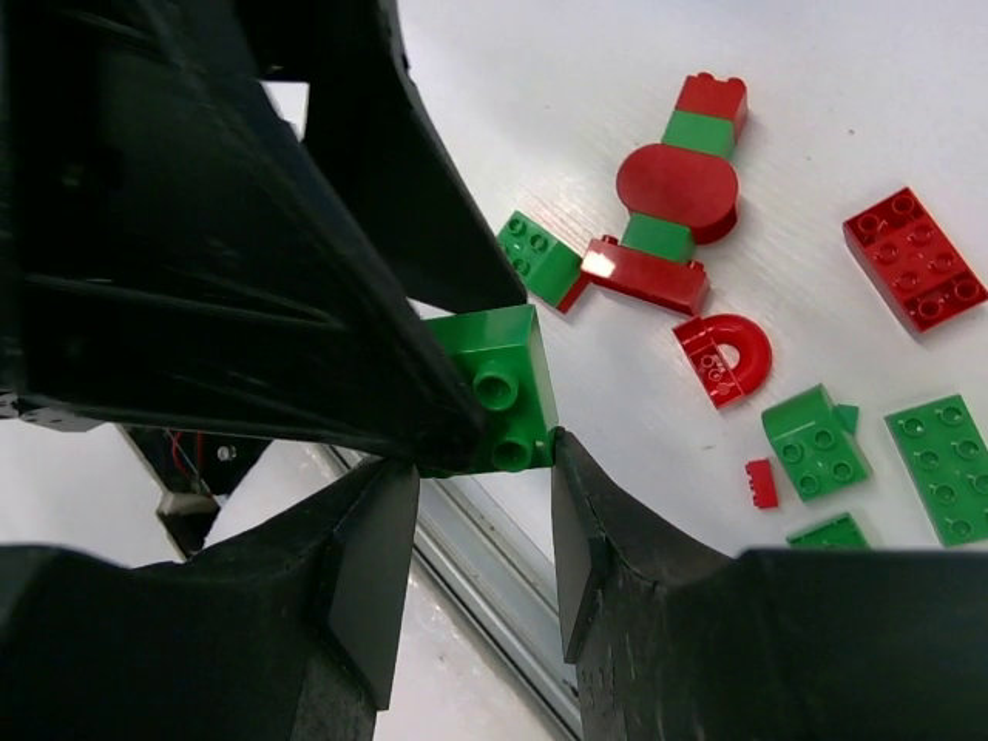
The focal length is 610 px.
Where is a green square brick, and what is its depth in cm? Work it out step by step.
Location: (695, 131)
Edge pixels: (667, 125), (733, 140)
Size in pixels = sqrt((733 - 667)**2 + (140 - 125)**2) = 68 px
Actual size ~ 3.4 cm
Distance = focal length * actual size / size in pixels = 610 * 3.4 / 68 = 30.5 cm
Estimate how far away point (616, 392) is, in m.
0.343
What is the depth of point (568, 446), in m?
0.128
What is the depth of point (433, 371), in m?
0.111
